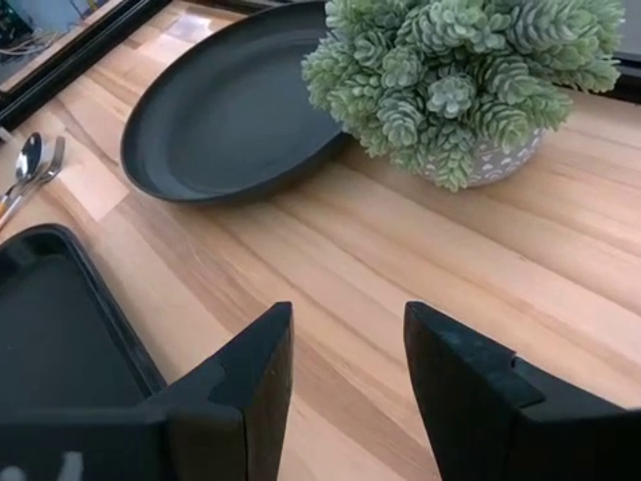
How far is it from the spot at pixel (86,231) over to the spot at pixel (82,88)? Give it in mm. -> 285
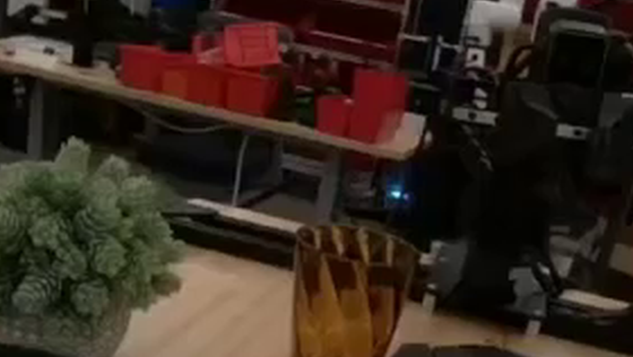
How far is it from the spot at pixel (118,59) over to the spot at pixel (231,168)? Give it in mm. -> 741
